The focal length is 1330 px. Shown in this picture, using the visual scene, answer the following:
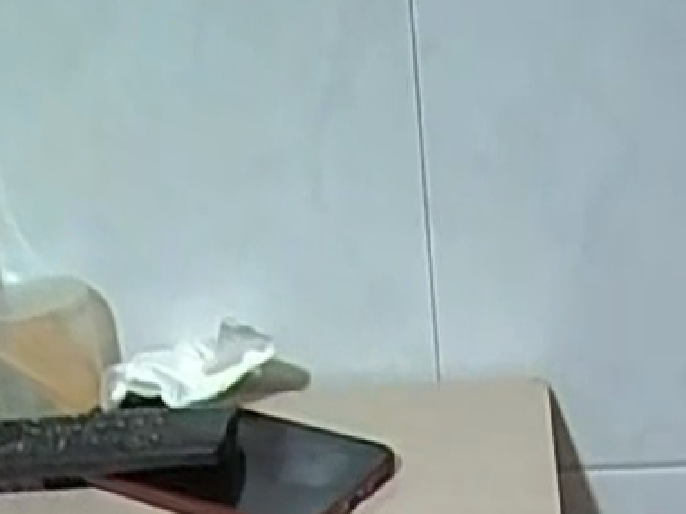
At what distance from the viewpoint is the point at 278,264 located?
689 millimetres

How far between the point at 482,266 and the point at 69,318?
0.680 ft

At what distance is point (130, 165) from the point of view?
678mm

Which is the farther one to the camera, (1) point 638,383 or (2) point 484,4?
(1) point 638,383

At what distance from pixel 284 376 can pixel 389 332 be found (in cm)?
6.0

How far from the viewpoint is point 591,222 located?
65.2cm

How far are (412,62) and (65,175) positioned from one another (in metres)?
0.211

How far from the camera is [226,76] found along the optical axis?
0.627 m

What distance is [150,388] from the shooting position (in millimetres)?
655

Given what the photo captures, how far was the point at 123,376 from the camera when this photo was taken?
2.161 ft

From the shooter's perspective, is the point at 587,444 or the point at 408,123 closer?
the point at 408,123

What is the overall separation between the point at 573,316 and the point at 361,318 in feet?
0.361

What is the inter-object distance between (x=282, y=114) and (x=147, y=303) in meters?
0.158

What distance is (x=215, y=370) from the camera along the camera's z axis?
663 millimetres

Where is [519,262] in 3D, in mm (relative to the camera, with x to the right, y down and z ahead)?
(87, 3, 656)

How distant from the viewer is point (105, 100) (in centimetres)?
66.0

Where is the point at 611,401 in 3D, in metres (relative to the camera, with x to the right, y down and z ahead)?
(0.142, 0.076, 0.695)

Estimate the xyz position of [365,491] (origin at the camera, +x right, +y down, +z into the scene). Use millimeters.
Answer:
(10, 105, 588)

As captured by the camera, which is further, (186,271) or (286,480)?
(186,271)

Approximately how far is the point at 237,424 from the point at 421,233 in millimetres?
129

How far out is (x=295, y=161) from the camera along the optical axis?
640 mm
